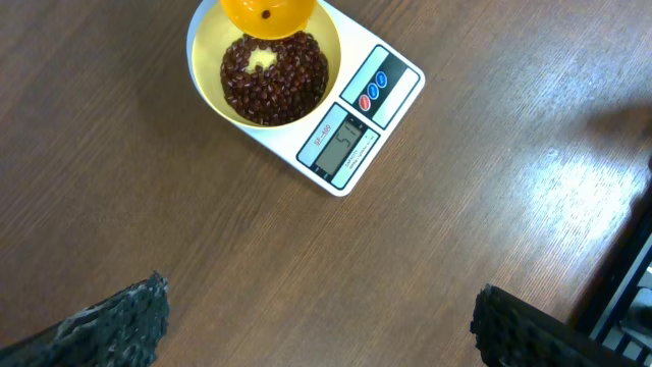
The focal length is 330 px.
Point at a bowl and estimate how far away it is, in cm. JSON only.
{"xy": [218, 32], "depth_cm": 28.8}
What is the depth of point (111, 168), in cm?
33.4
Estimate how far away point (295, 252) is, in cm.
32.7
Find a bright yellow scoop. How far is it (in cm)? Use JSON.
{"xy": [270, 19], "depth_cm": 22.8}
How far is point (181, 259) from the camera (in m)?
0.326
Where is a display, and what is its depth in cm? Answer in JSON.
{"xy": [342, 142], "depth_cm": 32.0}
